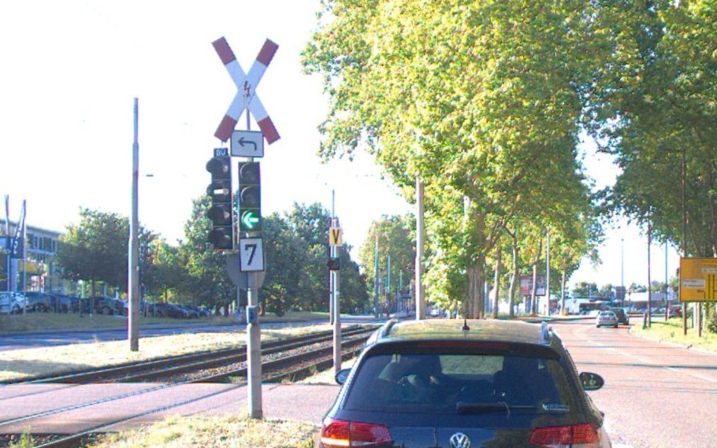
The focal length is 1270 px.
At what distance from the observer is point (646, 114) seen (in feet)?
193

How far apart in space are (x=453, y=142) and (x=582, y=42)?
753cm

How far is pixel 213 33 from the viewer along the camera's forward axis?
1569 centimetres

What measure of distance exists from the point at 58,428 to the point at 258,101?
4631mm

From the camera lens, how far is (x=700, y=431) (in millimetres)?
15987

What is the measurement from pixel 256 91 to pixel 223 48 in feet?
2.04

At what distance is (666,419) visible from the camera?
1786 cm

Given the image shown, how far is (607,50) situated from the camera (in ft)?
117

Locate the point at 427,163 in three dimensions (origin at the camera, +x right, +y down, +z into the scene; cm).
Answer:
(226, -189, 4167)

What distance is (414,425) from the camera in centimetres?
655

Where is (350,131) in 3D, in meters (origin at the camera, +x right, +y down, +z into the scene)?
(-0.36, -4.34, 64.13)

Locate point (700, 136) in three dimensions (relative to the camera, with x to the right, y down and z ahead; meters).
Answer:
(20.64, -5.11, 75.63)

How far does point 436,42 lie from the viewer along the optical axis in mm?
37331

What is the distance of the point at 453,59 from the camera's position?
36.4m

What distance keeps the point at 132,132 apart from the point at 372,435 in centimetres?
3798

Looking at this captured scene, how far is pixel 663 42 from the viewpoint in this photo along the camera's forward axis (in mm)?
48660

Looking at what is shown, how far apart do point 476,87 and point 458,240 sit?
6.44m
